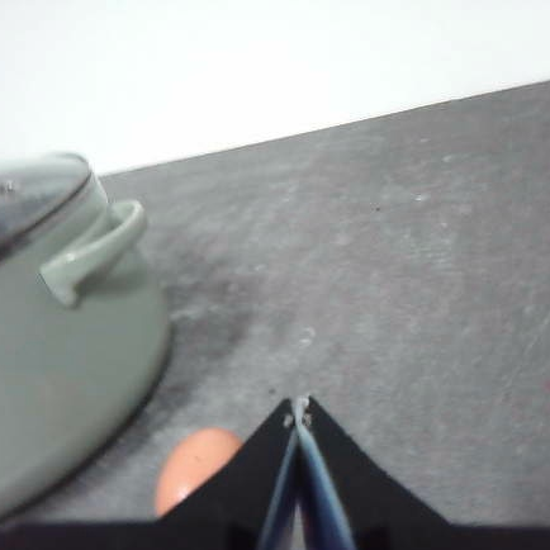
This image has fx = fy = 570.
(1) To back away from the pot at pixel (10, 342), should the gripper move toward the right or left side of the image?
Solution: Right.
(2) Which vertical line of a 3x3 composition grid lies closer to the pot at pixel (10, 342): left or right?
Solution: Left.
